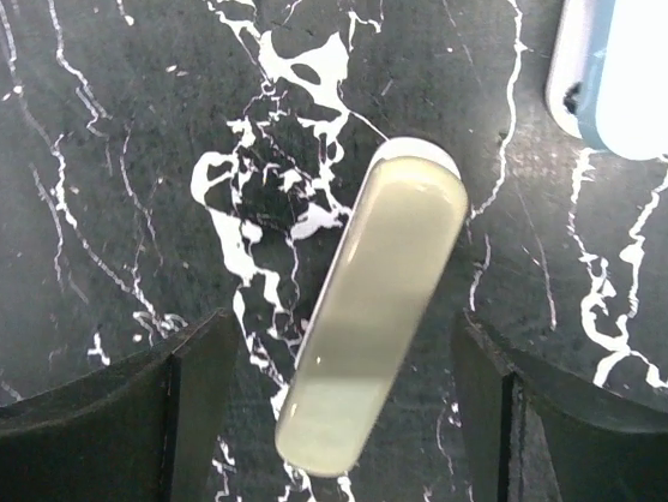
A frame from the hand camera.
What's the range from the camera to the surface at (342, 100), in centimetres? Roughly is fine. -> Approximately 17 cm
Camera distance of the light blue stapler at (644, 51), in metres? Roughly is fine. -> Approximately 0.11 m
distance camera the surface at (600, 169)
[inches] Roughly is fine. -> Approximately 6 in
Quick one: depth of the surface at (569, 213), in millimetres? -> Approximately 172 mm
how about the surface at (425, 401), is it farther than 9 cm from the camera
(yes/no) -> Yes
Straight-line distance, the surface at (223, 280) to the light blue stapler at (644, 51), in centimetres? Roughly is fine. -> Approximately 15 cm
